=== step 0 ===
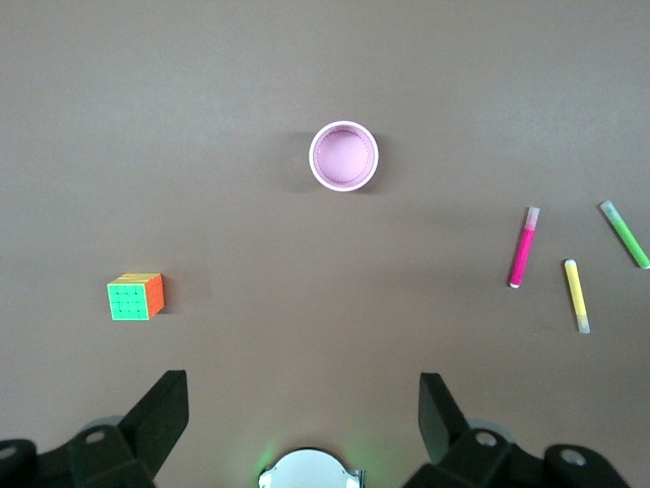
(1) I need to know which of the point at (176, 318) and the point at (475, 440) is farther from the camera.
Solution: point at (176, 318)
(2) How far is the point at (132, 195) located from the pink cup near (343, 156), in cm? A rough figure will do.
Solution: 34
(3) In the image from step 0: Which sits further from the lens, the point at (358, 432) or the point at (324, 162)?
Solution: point at (358, 432)
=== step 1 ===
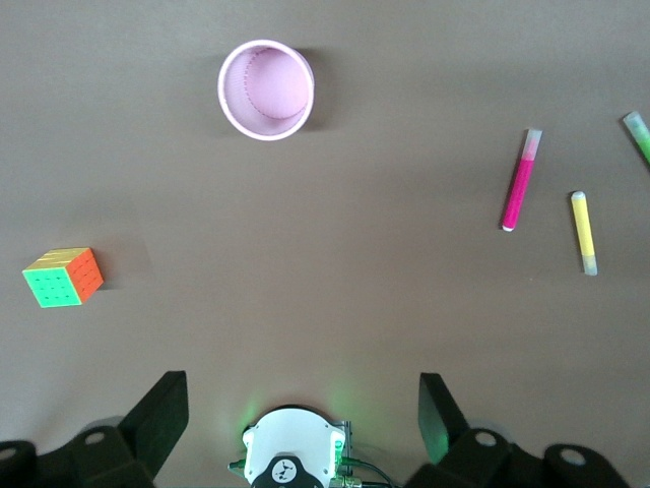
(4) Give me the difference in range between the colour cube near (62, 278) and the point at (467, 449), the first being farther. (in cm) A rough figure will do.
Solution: 41
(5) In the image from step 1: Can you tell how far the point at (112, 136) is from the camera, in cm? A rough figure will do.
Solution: 48
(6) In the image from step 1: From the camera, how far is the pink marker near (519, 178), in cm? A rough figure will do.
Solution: 49
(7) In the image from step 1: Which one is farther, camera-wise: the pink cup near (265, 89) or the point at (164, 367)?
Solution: point at (164, 367)
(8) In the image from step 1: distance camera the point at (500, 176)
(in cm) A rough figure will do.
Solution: 50
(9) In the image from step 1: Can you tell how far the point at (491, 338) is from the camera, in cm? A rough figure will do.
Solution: 61
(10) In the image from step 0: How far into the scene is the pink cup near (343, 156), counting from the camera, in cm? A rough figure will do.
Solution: 59
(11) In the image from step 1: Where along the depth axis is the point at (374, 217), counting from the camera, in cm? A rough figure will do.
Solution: 53
